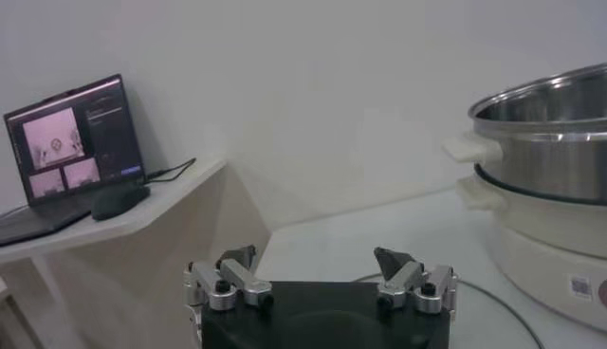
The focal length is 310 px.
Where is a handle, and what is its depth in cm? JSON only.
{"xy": [470, 148], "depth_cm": 34.5}
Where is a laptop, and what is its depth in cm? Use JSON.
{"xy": [72, 131], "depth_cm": 75.2}
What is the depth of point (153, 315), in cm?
92.8
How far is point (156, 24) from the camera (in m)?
0.69
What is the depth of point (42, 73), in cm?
77.1
